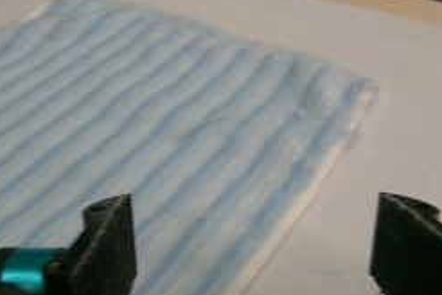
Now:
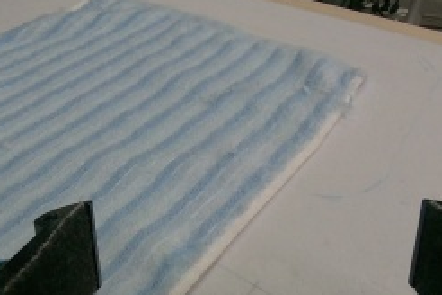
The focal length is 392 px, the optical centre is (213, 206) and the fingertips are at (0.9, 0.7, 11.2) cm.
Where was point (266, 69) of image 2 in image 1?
[253, 85]
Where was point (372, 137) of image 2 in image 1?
[385, 180]
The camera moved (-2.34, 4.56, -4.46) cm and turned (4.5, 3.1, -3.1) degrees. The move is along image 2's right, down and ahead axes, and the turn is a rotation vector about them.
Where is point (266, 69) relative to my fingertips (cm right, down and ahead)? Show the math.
Same point in image 1: (253, 85)
Lens distortion: small
Corrected for the turn = (253, 85) rotated by (-4.5, -3.1, 3.1) degrees = (237, 120)
Parallax in y = 120 - 69 = 51 px
Pixels from centre = 120 - 206 = -86 px
Depth = (focal length * move down - pixels from centre * move ahead) / parallax = (392 * 4.56 - (-86) * (-4.46)) / 51 = (1787.52 - 383.56) / 51 = 1403.96 / 51 = 27.5 cm
Right of the camera = (x - centre x) * depth / focal length = (266 - 213) * 27.5 / 392 = 3.7 cm
Down from the camera = (y - centre y) * depth / focal length = (69 - 206) * 27.5 / 392 = -9.6 cm
Offset = (right, down, depth) - fingertips = (3.7, -9.6, 27.5) - (0.9, 0.7, 11.2) = (2.8, -10.3, 16.3) cm
Between the fingers? no
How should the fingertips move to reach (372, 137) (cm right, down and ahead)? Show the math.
Same point in image 1: (385, 180)
Lens distortion: small
Corrected for the turn = (385, 180) rotated by (-4.5, -3.1, 3.1) degrees = (360, 220)
Parallax in y = 220 - 137 = 83 px
Pixels from centre = 220 - 206 = 14 px
Depth = (focal length * move down - pixels from centre * move ahead) / parallax = (392 * 4.56 - 14 * (-4.46)) / 83 = (1787.52 - (-62.44)) / 83 = 1849.96 / 83 = 22.3 cm
Right of the camera = (x - centre x) * depth / focal length = (372 - 213) * 22.3 / 392 = 9.0 cm
Down from the camera = (y - centre y) * depth / focal length = (137 - 206) * 22.3 / 392 = -3.9 cm
Offset = (right, down, depth) - fingertips = (9.0, -3.9, 22.3) - (0.9, 0.7, 11.2) = (8.1, -4.6, 11.1) cm
Between the fingers? no
